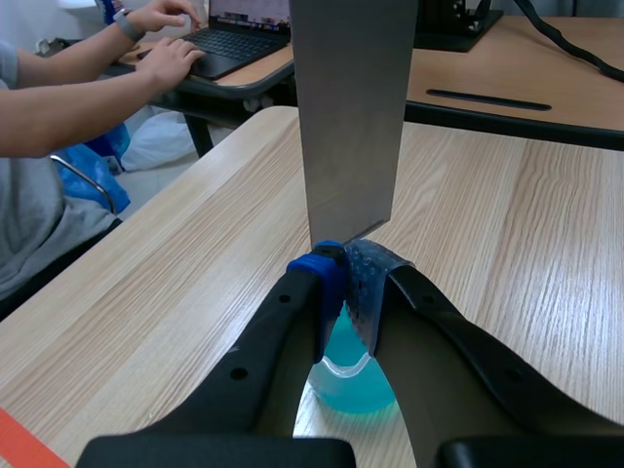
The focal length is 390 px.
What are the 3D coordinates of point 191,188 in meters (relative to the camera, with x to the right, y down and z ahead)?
(-0.158, -0.068, 0.492)

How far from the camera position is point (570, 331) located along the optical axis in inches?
11.45

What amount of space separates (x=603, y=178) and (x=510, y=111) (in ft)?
0.55

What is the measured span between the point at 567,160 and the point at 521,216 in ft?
0.41

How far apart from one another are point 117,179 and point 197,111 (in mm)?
1097

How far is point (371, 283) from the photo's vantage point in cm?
10.7

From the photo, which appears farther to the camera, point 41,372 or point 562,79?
point 562,79

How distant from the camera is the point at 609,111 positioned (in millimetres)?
499

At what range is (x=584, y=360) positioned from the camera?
274mm

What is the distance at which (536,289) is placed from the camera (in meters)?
0.32

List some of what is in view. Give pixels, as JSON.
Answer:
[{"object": "beaker", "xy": [347, 379]}]

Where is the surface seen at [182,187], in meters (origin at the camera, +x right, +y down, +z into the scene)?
(-0.171, -0.070, 0.496)

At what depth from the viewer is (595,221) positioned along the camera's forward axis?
36.9 centimetres

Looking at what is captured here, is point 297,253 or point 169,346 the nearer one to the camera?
point 169,346

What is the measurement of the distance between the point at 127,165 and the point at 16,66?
1.28 meters

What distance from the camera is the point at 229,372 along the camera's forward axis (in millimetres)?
67

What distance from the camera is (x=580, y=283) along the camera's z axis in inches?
12.62

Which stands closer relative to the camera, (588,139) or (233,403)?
(233,403)
